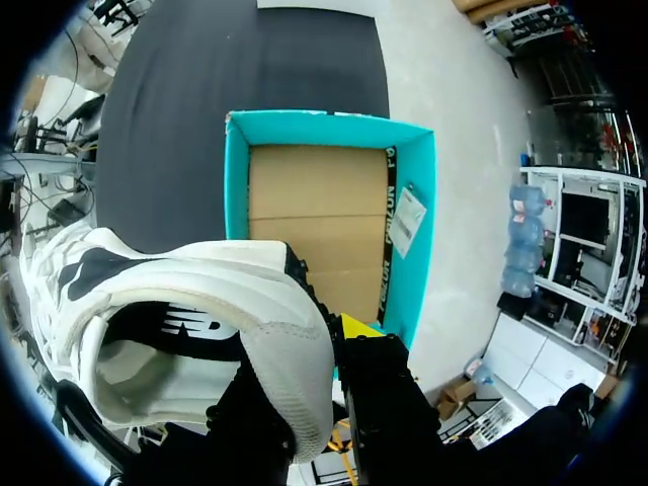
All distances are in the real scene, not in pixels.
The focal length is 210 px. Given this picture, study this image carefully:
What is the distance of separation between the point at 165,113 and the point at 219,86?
0.128m

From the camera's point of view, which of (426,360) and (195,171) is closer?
(195,171)

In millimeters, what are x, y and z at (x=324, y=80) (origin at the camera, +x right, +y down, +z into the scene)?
(-3, -326, 355)

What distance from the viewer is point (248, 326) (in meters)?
0.066

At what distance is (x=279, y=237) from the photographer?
39.7cm

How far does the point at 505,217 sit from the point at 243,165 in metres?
2.266

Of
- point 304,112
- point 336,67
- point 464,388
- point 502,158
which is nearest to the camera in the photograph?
point 304,112

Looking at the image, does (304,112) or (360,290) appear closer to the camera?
(304,112)

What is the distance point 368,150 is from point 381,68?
0.225 meters

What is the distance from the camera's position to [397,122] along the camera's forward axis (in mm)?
245

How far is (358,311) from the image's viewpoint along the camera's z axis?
0.465 meters

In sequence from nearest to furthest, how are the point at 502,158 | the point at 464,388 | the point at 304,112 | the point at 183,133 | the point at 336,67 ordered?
the point at 304,112 → the point at 183,133 → the point at 336,67 → the point at 502,158 → the point at 464,388

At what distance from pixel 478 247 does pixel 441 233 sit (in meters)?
0.508

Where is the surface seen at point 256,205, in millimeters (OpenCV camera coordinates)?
(-125, -61, 374)

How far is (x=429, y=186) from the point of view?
0.954ft

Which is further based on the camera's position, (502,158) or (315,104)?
(502,158)

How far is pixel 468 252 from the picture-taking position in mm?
1501

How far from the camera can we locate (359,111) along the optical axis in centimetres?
38.3

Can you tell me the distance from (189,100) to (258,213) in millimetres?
288

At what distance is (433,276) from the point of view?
1.467 m

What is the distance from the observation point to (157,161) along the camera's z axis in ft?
1.025

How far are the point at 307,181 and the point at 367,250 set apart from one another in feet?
0.607

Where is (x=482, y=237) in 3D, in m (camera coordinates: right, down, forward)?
(1.367, -0.011, 1.511)
